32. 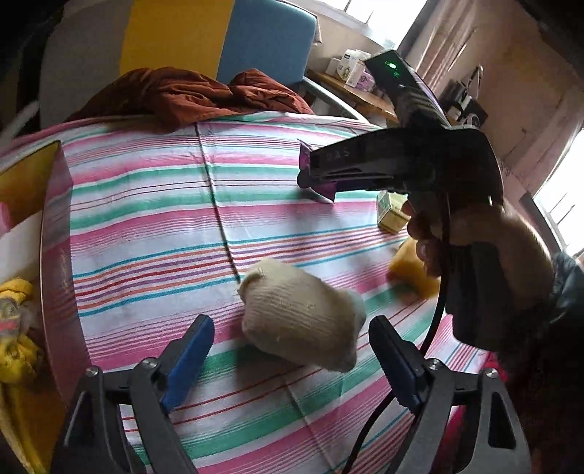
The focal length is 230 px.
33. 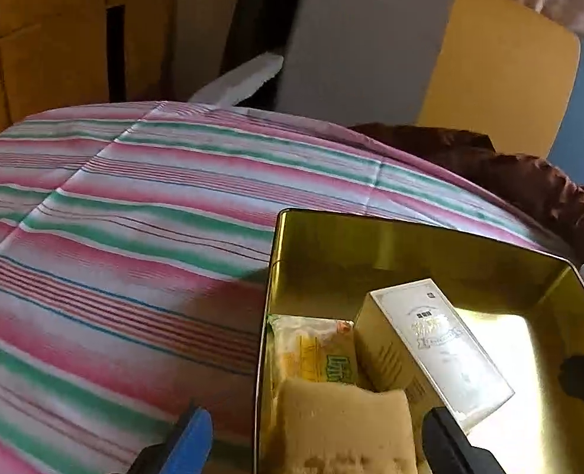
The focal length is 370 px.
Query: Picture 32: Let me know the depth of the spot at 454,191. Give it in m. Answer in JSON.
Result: {"answer_m": 0.087}
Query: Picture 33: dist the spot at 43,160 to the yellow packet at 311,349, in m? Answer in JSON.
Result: {"answer_m": 0.429}
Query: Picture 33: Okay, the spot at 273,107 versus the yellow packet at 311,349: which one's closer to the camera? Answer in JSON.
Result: {"answer": "yellow packet at 311,349"}
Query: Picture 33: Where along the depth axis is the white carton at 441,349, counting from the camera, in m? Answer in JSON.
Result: {"answer_m": 0.180}
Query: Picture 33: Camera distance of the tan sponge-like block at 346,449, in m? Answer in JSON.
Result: {"answer_m": 0.129}
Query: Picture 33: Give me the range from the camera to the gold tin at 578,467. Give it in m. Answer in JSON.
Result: {"answer_m": 0.169}
